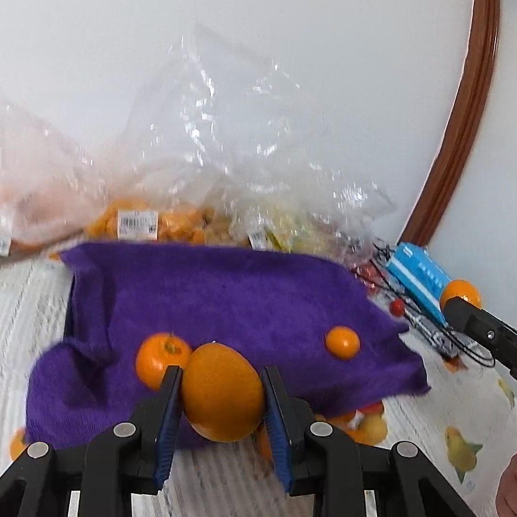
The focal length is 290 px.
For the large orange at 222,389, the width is 30 millimeters.
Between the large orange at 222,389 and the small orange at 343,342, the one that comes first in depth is the large orange.
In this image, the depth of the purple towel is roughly 330 millimeters.
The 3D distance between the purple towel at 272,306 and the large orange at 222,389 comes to 241 millimeters.
